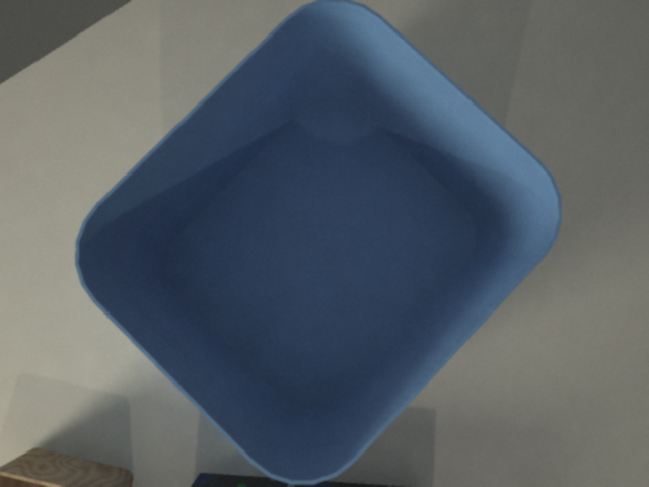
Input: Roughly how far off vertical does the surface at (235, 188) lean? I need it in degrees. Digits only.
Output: 90
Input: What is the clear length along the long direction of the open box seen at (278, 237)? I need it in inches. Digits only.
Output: 8
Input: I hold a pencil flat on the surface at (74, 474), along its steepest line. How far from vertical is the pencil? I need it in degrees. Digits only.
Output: 0
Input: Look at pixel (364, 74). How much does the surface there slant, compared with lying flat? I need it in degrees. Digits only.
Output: 90
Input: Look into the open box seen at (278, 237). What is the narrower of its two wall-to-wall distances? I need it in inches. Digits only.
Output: 7
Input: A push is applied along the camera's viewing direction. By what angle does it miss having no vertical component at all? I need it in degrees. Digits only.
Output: 85
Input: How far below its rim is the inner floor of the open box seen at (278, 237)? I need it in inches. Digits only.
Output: 5
